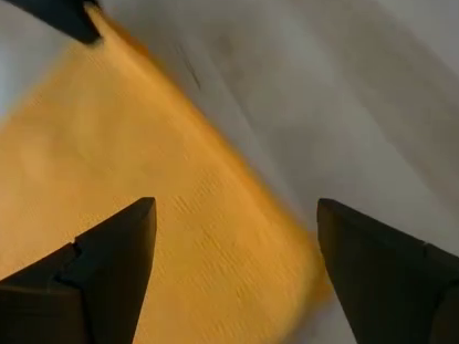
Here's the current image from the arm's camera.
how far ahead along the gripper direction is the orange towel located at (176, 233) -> Roughly 4 centimetres.
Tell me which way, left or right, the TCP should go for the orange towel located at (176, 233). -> Hmm, left.
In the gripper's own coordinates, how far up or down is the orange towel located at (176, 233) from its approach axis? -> The gripper should go 3 centimetres down.
